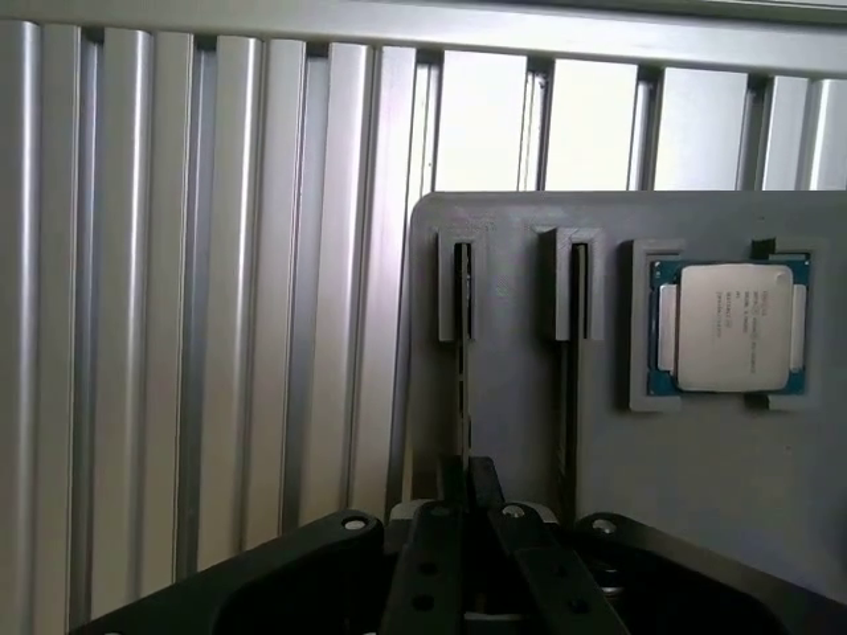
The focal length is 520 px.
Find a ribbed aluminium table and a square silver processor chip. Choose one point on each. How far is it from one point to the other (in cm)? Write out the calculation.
Ribbed aluminium table: at (200, 332), depth ≈ 19.3 cm
Square silver processor chip: at (727, 324), depth ≈ 17.0 cm
Gap across the image ≈ 18.2 cm
Depth gap = 19.3 - 17.0 = 2.3 cm
Total distance = √(gap across the image² + depth gap²) = √(18.2² + 2.3²) = 18.3 cm
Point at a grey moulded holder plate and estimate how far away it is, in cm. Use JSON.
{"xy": [518, 397], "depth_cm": 18.5}
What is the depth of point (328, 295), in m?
0.190
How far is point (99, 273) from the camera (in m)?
0.191
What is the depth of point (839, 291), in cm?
18.2
